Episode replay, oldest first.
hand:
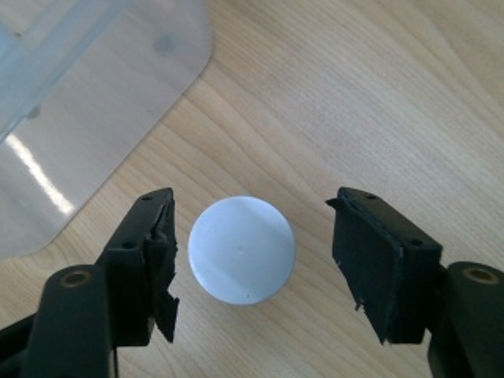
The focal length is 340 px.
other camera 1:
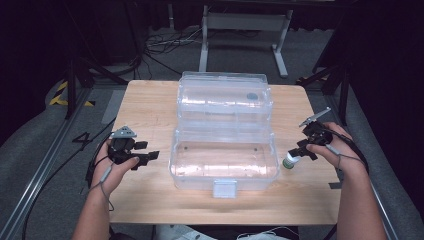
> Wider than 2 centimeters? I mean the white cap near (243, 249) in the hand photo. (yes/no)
Yes.
